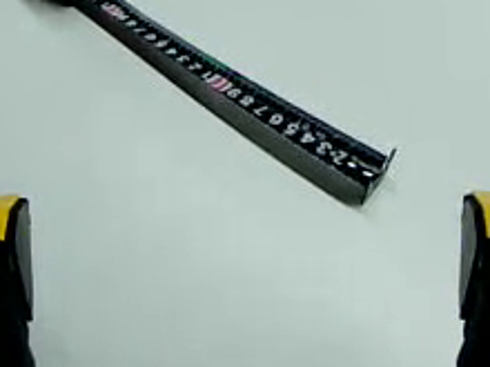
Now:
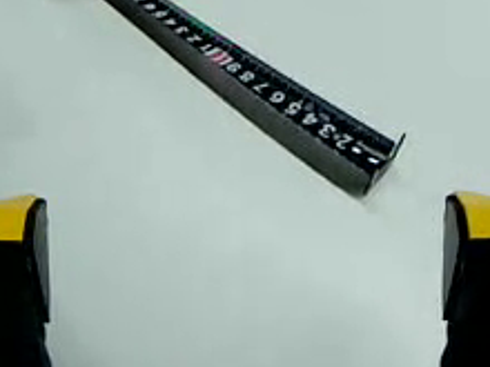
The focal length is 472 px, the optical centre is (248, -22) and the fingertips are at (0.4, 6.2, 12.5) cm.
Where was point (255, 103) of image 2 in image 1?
[254, 125]
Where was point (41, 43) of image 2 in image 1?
[46, 74]
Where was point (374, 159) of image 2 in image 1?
[368, 173]
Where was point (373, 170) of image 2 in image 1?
[368, 182]
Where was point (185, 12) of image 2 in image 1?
[185, 41]
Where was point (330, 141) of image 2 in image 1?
[327, 157]
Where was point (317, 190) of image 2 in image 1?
[314, 202]
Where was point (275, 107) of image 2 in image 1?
[274, 129]
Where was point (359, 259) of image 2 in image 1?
[356, 265]
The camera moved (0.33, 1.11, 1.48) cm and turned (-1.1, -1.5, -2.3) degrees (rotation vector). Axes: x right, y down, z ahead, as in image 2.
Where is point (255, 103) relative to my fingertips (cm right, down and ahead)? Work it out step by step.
Match in image 1: (254, 125)
Lens distortion: too large to triangulate
Estimated depth ≈ 21.8 cm
Right of the camera = (x − centre x) × depth ÷ focal length = (255 − 248) × 21.8 ÷ 472 = 0.3 cm
Down from the camera = (y − centre y) × depth ÷ focal length = (103 − (-22)) × 21.8 ÷ 472 = 5.8 cm
From the fingertips = (right, down, depth) − fingertips = (0.3, 5.8, 21.8) − (0.4, 6.2, 12.5) = (-0.1, -0.4, 9.3) cm
If I closed now, would that point be between the fingertips? no
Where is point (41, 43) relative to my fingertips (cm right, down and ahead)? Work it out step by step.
Match in image 1: (46, 74)
Lens distortion: large, but it has little effect on this depth
With the camera's turn undone = (46, 74) rotated by (1.1, 1.5, 2.3) degrees = (58, 56)
Disparity in x = 58 − 41 = 17 px
Pixels from centre = 58 − 248 = -190 px
Depth = (focal length × move right − pixels from centre × move ahead) ÷ disparity = (472 × 0.33 − (-190) × 1.48) ÷ 17 = (155.76 − (-281.2)) ÷ 17 = 436.96 ÷ 17 = 25.7 cm
Right of the camera ≈ -12.2 cm
Down from the camera ≈ 3.8 cm
From the fingertips = (right, down, depth) − fingertips = (-12.2, 3.8, 25.7) − (0.4, 6.2, 12.5) = (-12.6, -2.4, 13.2) cm
If I closed now, would that point be between the fingertips? no
